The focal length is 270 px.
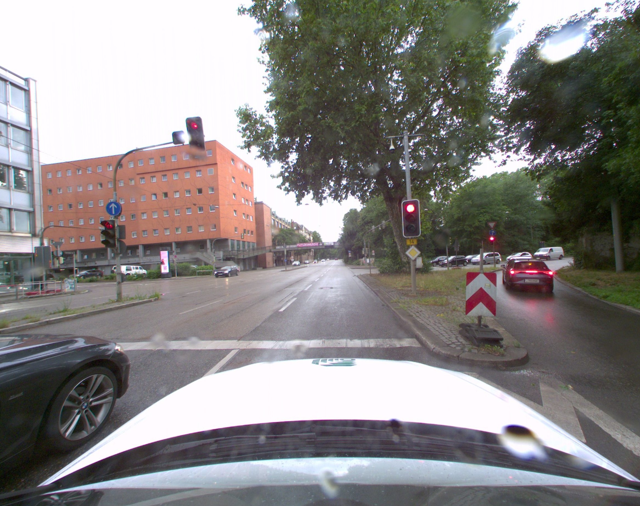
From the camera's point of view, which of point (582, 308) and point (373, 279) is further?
point (373, 279)

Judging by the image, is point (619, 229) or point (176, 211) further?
point (176, 211)

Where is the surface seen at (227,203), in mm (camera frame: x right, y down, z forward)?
(-20568, -10893, 60811)

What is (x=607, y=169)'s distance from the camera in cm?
770

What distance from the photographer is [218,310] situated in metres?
8.70

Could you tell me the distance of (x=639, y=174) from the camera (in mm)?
7104

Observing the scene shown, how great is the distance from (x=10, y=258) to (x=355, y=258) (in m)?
53.4

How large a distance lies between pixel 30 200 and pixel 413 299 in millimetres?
32793

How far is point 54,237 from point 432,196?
276ft

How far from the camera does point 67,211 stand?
65.2 m

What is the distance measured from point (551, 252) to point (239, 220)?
200 ft

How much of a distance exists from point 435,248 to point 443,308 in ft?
198

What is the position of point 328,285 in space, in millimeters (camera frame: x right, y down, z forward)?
(540, 1908, 15922)

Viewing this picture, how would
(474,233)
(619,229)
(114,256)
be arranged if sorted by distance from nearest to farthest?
(619,229), (474,233), (114,256)

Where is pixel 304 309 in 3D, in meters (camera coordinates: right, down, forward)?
(-0.46, 1.74, 8.32)

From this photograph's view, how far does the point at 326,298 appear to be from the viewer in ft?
34.1

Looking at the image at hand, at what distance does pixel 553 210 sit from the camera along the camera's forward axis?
2153 cm

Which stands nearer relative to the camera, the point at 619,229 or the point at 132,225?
the point at 619,229

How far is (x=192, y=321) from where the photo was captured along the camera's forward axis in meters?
7.14

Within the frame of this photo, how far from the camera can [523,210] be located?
2319 inches

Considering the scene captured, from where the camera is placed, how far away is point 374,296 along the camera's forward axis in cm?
1058

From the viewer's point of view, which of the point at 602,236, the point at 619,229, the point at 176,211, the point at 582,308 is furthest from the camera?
the point at 176,211

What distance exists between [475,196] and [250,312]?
59900mm
